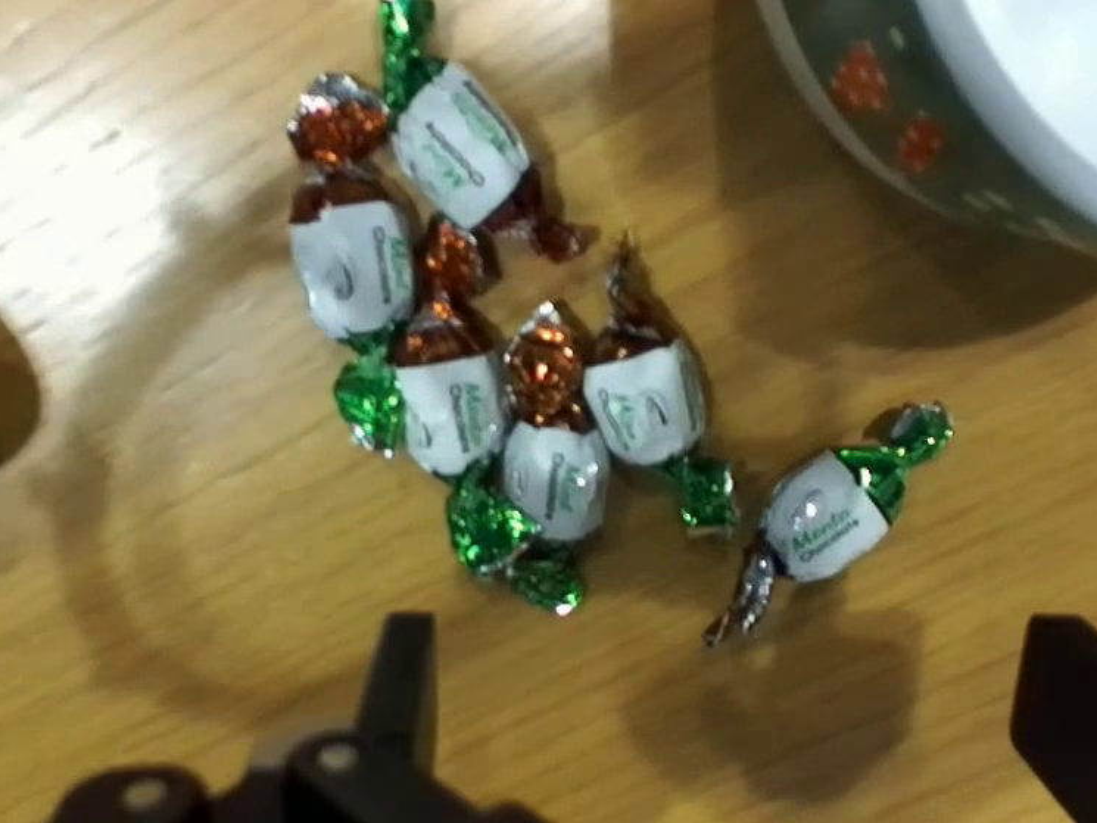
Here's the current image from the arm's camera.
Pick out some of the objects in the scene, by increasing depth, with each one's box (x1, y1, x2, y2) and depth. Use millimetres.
- wrapped candy: [380, 0, 590, 262]; 173 mm
- white round object: [392, 62, 530, 230]; 173 mm
- wrapped candy: [287, 74, 415, 453]; 180 mm
- white round object: [289, 202, 415, 340]; 181 mm
- wrapped candy: [389, 218, 539, 576]; 189 mm
- wrapped candy: [585, 237, 738, 534]; 190 mm
- white round object: [583, 340, 707, 467]; 191 mm
- white round object: [396, 355, 509, 477]; 192 mm
- wrapped candy: [704, 402, 953, 646]; 195 mm
- wrapped candy: [501, 302, 610, 614]; 195 mm
- white round object: [761, 452, 889, 583]; 195 mm
- white round object: [501, 423, 610, 542]; 196 mm

